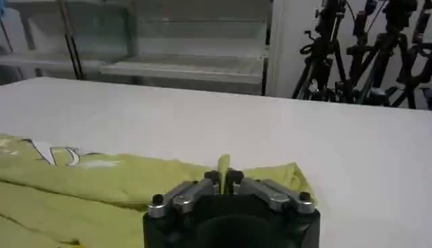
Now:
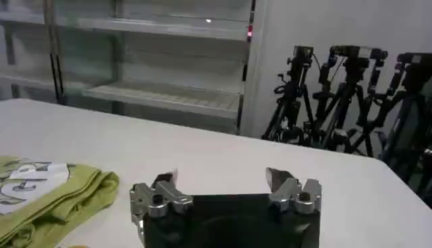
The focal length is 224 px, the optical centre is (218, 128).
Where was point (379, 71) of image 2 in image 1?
[428, 15]
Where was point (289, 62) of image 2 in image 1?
[317, 15]
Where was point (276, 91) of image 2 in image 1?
[302, 51]
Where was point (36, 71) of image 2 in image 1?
[55, 54]
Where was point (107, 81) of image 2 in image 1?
[124, 57]
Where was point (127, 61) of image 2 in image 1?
[141, 34]
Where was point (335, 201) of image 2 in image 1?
[393, 160]
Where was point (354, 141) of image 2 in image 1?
[394, 100]
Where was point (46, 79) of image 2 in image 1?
[64, 60]
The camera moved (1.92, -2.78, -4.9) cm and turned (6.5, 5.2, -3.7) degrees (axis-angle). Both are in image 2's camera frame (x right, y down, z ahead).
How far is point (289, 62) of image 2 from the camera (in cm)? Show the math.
In image 1: (317, 15)
Lens distortion: small
With the camera's turn undone = (317, 15) rotated by (-6.5, -5.2, 3.7) degrees = (295, 54)
Shift in y = 54 − 62 = -8 px, too small to triangulate
Estimated depth ≈ 112.2 cm
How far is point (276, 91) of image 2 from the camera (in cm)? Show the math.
In image 1: (302, 51)
Lens distortion: small
With the camera's turn undone = (302, 51) rotated by (-6.5, -5.2, 3.7) degrees = (281, 85)
Shift in y = 85 − 91 = -6 px, too small to triangulate
Estimated depth ≈ 127.8 cm
